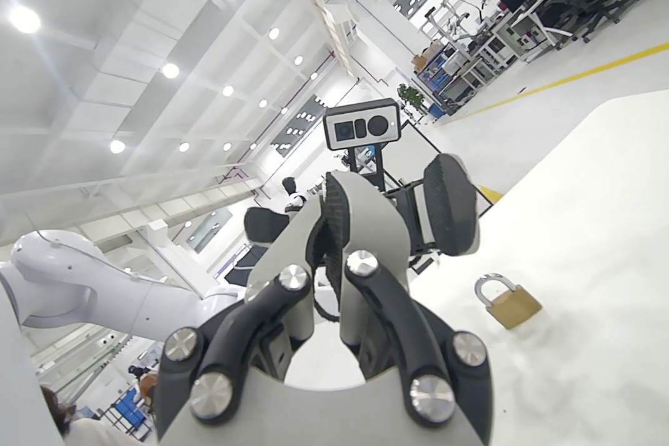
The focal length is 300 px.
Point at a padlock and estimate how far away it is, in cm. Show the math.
Pixel: (507, 302)
Endpoints: (490, 313), (519, 284)
Size in the image = sqrt((519 - 490)^2 + (313 - 284)^2) = 41 px
True size ≈ 4.1 cm
Depth = focal length * true size / size in the image = 300 * 4.1 / 41 = 30.0 cm
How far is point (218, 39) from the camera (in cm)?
459.3
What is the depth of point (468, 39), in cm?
527.4
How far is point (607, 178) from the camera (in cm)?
34.2
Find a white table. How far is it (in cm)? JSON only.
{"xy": [629, 228], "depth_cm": 26.8}
